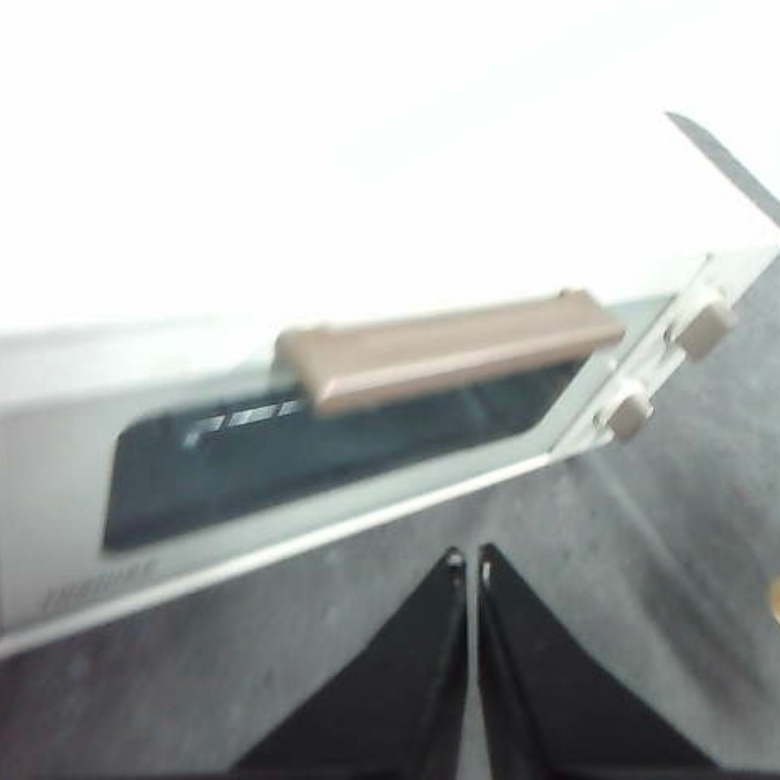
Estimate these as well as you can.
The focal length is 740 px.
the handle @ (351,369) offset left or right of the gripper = Left 36 mm
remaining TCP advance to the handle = 90 mm
